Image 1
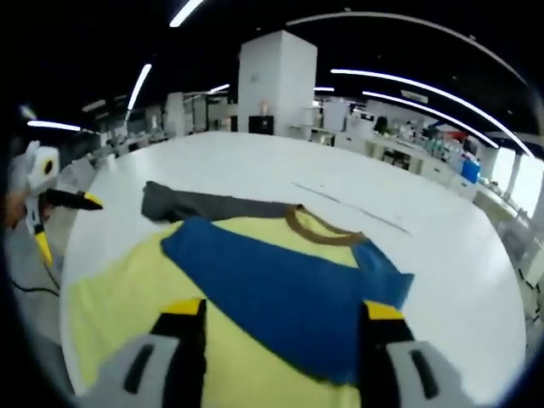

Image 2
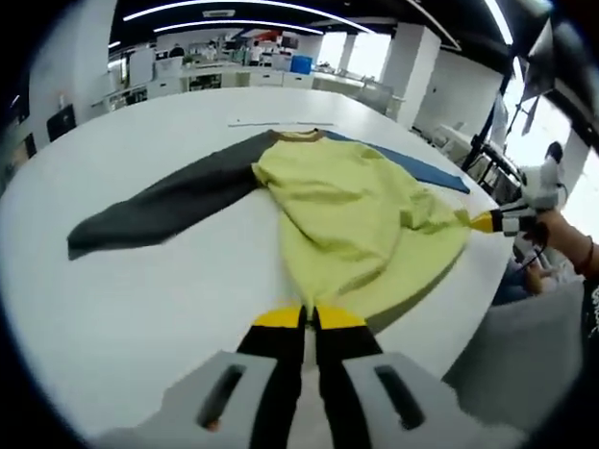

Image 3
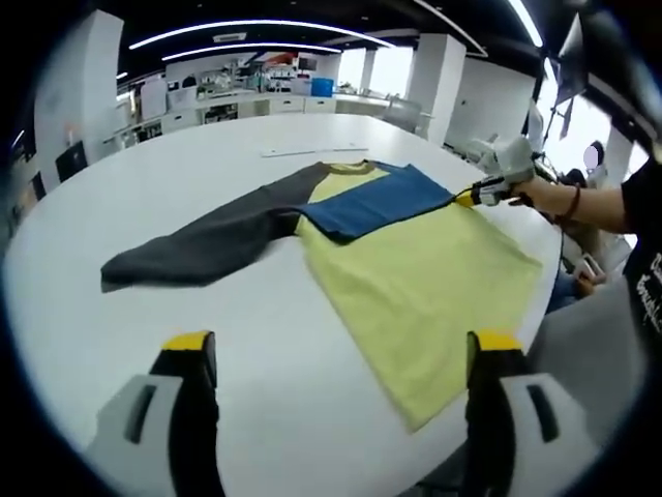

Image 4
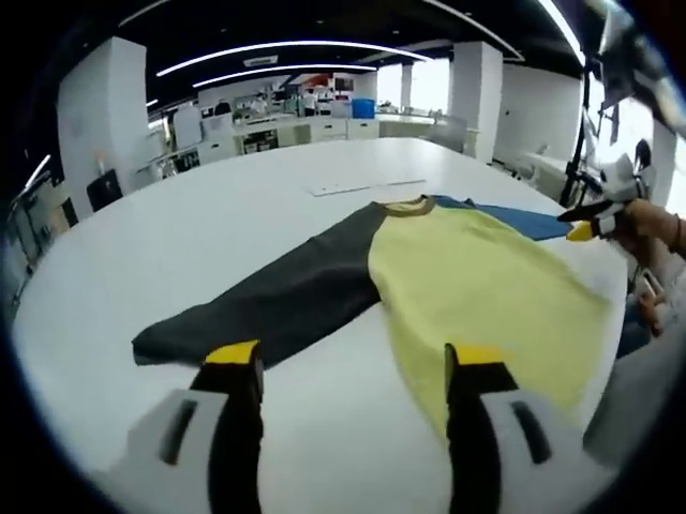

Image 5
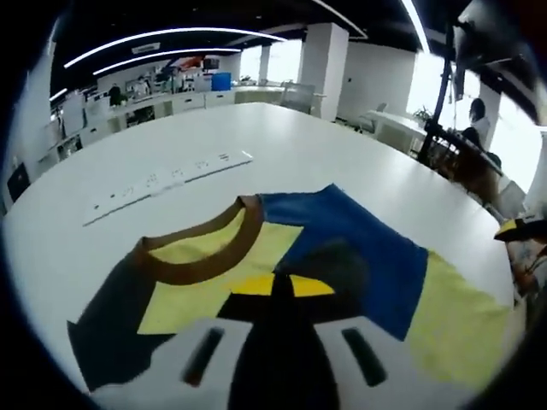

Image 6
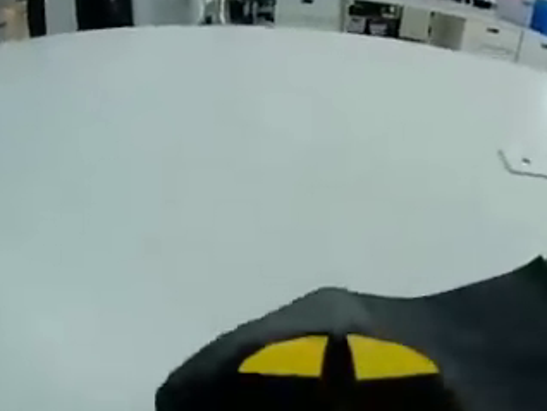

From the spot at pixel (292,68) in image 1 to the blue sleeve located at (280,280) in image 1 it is 3157 mm.
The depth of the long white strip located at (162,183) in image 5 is 223 mm.
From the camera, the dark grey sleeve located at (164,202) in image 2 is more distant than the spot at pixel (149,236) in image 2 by 33 mm.
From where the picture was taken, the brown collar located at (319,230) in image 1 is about 267 mm away.
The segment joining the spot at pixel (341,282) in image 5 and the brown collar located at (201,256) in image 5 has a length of 118 mm.
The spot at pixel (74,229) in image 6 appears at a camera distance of 278 mm.
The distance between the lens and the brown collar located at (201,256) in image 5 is 137 mm.
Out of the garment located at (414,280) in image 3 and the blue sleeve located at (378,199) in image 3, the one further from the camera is the blue sleeve.
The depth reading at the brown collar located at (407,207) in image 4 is 403 mm.
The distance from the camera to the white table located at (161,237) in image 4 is 353 mm.
